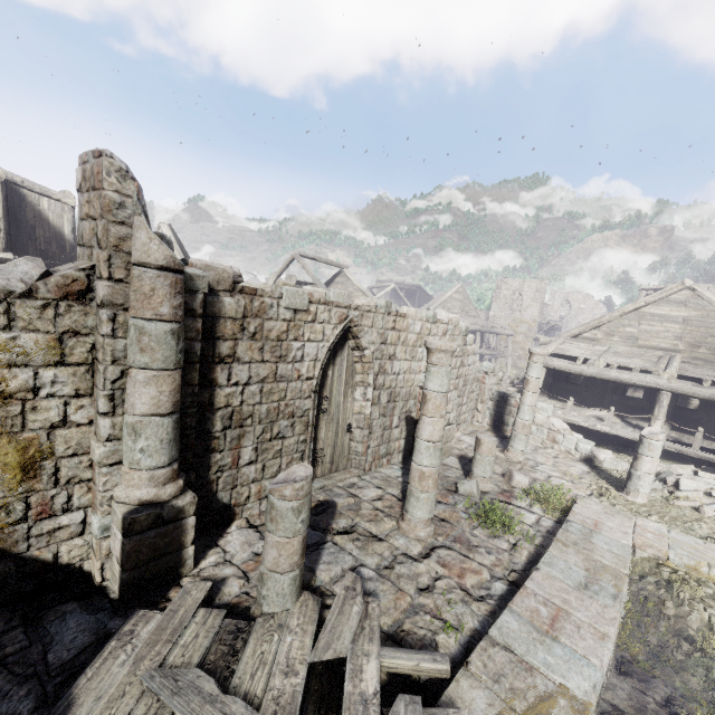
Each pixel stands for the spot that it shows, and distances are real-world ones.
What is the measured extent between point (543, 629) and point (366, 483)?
494 cm

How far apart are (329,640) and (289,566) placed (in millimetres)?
923

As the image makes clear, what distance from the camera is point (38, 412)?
4469 mm

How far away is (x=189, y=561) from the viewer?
220 inches

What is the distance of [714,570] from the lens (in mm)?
7234

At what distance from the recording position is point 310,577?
5.89 m

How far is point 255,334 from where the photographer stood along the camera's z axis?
657 cm

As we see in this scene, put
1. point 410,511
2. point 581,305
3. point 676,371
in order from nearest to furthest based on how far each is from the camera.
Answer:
point 410,511 → point 676,371 → point 581,305

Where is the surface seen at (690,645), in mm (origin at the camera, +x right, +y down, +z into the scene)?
(5444, 4696, 5836)

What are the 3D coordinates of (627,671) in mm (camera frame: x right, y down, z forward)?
(3941, 4594, 5223)

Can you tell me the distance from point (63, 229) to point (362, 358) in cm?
1446

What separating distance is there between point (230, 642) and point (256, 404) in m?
3.67

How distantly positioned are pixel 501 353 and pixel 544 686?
35.1 meters

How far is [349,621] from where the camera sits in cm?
443

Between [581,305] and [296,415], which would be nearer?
[296,415]

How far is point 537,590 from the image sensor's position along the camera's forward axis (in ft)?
18.7

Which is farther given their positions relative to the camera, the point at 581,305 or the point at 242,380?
the point at 581,305

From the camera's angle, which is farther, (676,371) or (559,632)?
(676,371)

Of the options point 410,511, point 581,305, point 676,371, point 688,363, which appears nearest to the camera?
point 410,511

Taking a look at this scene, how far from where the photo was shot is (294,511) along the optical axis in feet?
14.7

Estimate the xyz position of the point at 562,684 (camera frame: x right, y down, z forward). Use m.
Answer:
(2.46, 3.92, 4.29)

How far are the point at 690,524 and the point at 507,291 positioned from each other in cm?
4230

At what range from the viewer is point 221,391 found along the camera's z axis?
631 cm
